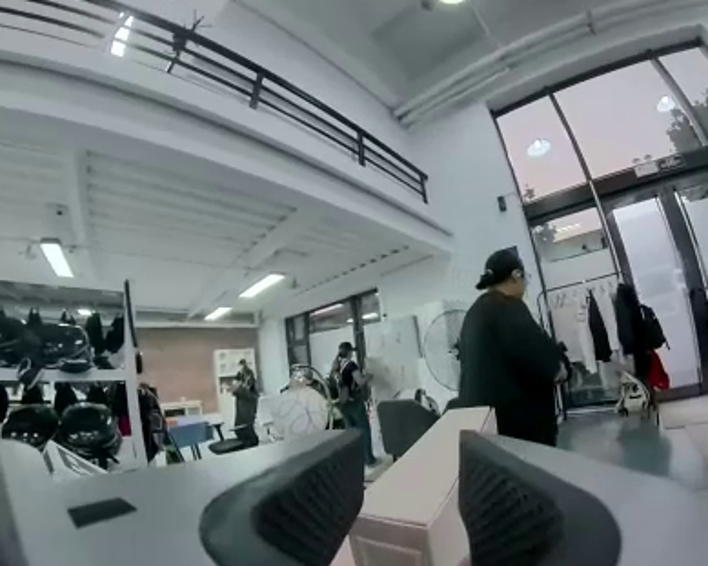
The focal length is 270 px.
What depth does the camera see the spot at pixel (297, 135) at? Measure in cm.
about 203.7 cm
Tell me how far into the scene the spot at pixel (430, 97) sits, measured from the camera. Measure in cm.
about 362.9 cm
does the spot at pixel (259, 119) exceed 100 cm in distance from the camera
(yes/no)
yes
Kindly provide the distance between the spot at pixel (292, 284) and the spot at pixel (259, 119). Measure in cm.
about 248.5 cm
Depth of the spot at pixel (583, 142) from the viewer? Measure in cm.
about 256.9 cm
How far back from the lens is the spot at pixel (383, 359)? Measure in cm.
about 366.8 cm
